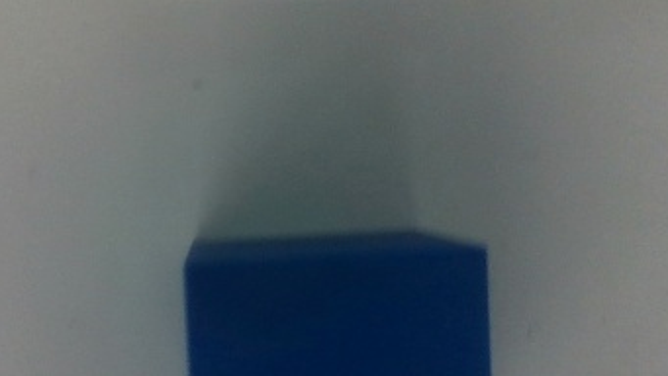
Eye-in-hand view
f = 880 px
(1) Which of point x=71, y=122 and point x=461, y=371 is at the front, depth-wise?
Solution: Point x=461, y=371.
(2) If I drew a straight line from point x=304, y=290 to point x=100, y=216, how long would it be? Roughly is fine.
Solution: 66 millimetres.
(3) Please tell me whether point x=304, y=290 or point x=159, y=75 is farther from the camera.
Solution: Point x=159, y=75.
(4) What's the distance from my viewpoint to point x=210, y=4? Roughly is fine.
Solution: 193 millimetres.
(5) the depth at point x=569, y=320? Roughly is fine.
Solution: 204 millimetres.
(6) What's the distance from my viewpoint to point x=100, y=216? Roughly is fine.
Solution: 191 millimetres.
